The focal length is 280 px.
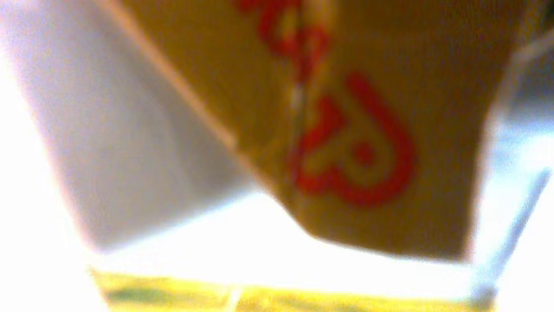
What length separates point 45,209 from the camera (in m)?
0.251

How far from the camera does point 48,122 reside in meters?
0.232

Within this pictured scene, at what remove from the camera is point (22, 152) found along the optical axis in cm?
23.3

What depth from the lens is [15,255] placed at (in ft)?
0.840

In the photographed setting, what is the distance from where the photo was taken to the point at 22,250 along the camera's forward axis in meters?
0.256

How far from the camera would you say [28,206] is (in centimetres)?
24.7

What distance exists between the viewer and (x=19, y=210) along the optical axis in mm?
246

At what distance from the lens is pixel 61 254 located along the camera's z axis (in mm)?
266

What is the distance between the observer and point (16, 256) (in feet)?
0.841
